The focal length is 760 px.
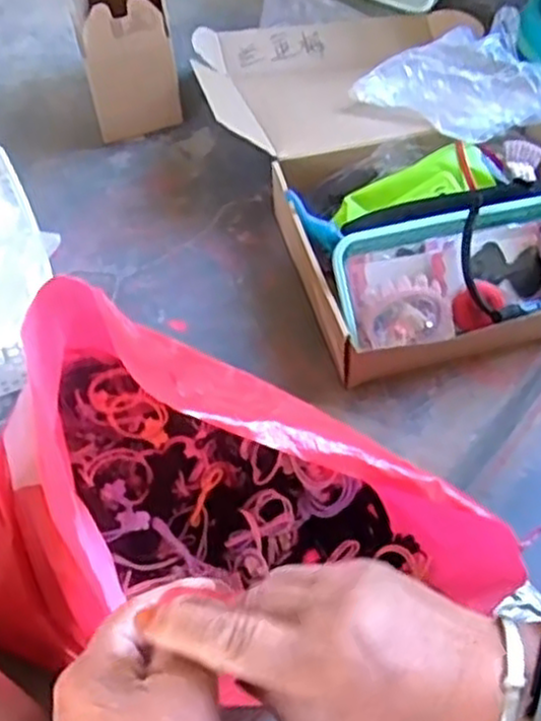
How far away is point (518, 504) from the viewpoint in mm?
885

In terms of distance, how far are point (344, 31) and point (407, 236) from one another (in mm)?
464

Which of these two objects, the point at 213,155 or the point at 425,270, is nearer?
the point at 425,270

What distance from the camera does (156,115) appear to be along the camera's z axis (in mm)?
973

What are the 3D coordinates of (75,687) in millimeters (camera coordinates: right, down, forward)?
(-76, 128, 304)

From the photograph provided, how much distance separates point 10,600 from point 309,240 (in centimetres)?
44.4

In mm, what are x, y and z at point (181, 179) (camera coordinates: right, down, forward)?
(-113, -229, 958)

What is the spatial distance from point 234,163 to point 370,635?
79.2 centimetres

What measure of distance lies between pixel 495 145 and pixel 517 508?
430 millimetres

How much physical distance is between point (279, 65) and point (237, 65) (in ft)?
0.206

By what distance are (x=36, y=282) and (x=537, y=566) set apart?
0.612m

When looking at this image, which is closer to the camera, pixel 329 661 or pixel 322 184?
pixel 329 661

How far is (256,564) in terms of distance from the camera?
56.4cm

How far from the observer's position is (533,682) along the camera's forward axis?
29.0 cm

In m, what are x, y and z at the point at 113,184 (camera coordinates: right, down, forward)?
(-0.201, -0.226, 0.970)

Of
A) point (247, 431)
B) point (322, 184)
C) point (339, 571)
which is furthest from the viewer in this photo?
point (322, 184)

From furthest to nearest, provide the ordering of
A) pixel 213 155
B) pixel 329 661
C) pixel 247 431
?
pixel 213 155, pixel 247 431, pixel 329 661

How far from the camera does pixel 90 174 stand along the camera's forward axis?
0.986m

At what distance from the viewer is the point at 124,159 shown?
99.8cm

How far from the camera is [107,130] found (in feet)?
3.208

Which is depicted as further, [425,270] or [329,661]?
[425,270]

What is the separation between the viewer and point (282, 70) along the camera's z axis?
1.083m

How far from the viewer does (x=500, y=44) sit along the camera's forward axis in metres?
0.899
